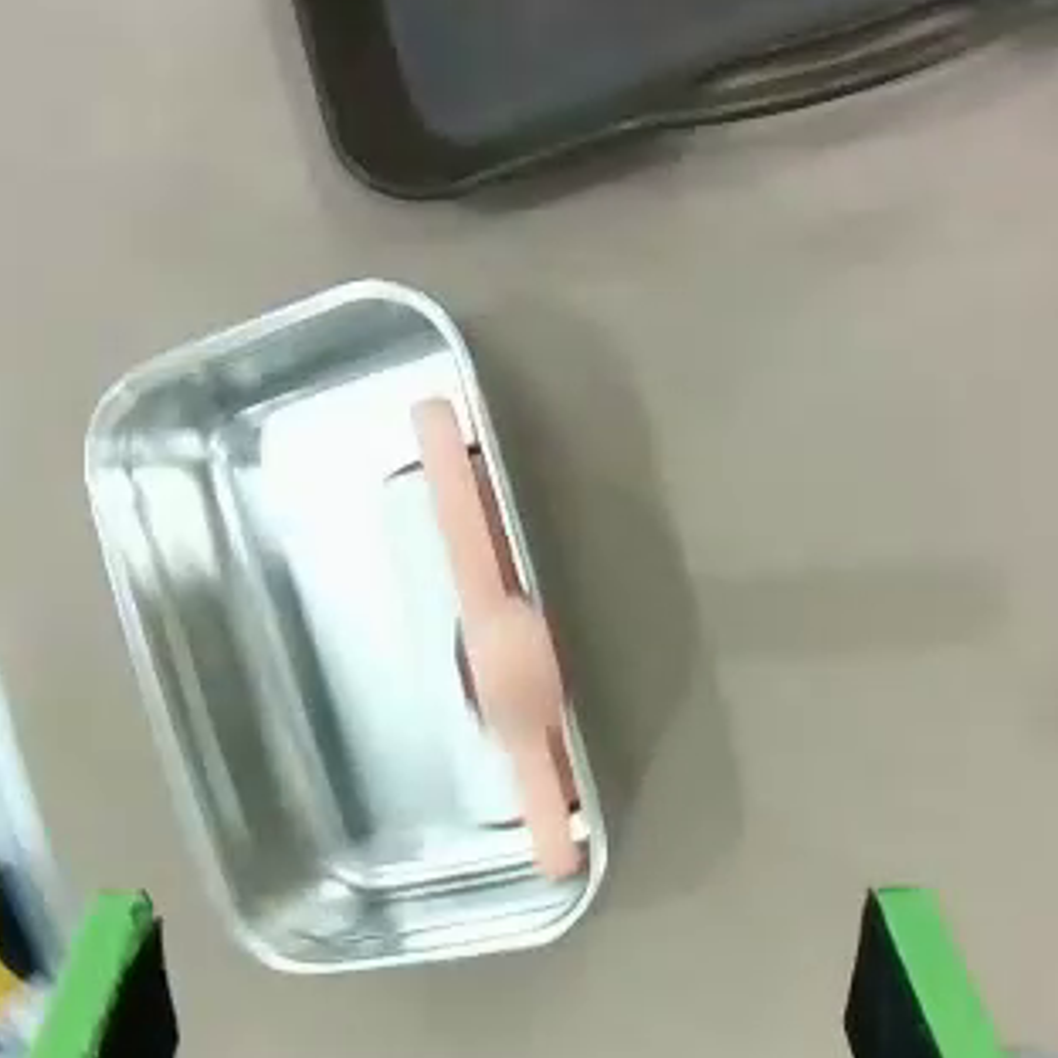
Q1. How long is the small rectangular steel pan at its longest point? Tell me briefly.
A1. Roughly 18.8 centimetres.

Q2. please estimate depth for the small rectangular steel pan
Tell me briefly.
A2. Its depth is about 40.0 centimetres.

Q3. Distance between the pink handle at (506, 645) and the small rectangular steel pan at (337, 625) please
Tell me briefly.
A3. I get 10.2 centimetres.

